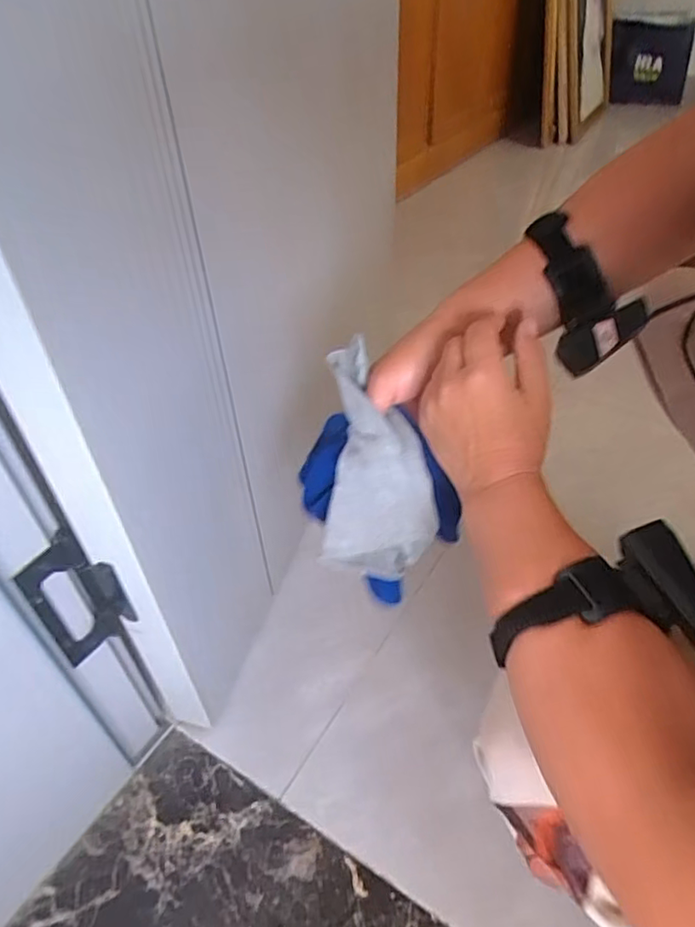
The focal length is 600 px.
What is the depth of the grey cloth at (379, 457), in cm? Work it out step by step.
Opposite edges: (362, 337), (356, 569)
Physical size ≈ 18.1 cm
Apparent size = √((362 − 356)² + (569 − 337)²) = 232 px
Distance from the camera = focal length × physical size / apparent size = 600 × 18.1 / 232 = 46.8 cm
